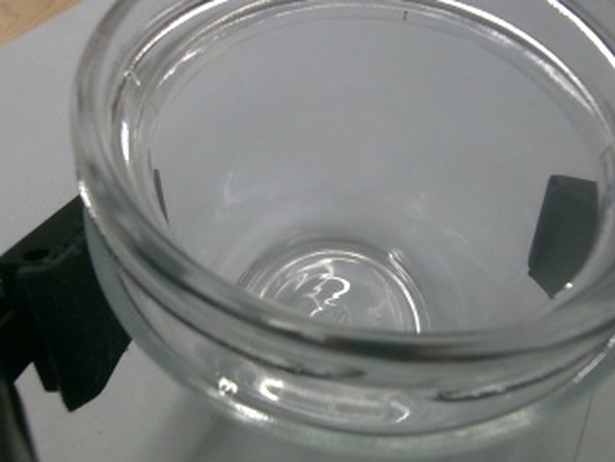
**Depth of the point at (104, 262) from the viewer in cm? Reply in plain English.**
Along the camera's viewing axis, the point at (104, 262) is 7.5 cm out.

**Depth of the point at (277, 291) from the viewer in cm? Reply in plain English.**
Along the camera's viewing axis, the point at (277, 291) is 13.4 cm out.

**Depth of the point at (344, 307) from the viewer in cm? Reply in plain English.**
Along the camera's viewing axis, the point at (344, 307) is 12.8 cm out.

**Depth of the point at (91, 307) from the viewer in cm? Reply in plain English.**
Along the camera's viewing axis, the point at (91, 307) is 7.6 cm out.

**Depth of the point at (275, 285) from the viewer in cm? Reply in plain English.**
Along the camera's viewing axis, the point at (275, 285) is 13.6 cm out.

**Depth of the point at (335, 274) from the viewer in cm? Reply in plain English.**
Along the camera's viewing axis, the point at (335, 274) is 14.2 cm out.

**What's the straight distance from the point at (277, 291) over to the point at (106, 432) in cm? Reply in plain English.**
The distance from the point at (277, 291) to the point at (106, 432) is 6.4 cm.

